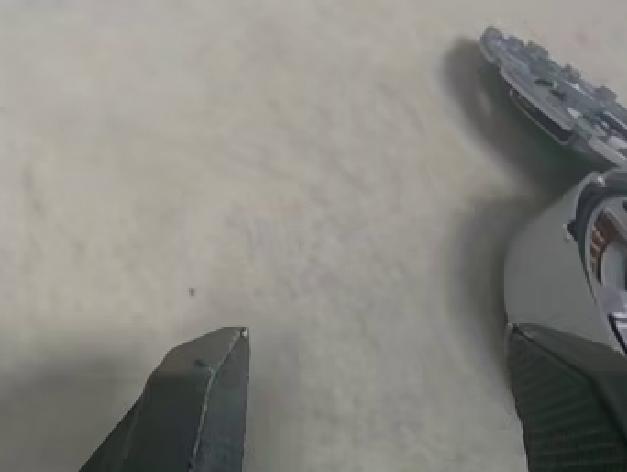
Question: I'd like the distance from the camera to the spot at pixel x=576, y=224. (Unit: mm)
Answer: approx. 181 millimeters

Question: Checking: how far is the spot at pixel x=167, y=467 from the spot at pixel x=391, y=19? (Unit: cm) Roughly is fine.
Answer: approx. 20 centimeters

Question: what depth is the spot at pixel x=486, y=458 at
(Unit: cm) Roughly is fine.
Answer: approx. 15 centimeters

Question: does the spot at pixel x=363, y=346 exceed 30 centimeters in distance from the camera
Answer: nope

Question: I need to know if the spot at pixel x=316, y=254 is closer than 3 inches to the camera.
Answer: nope

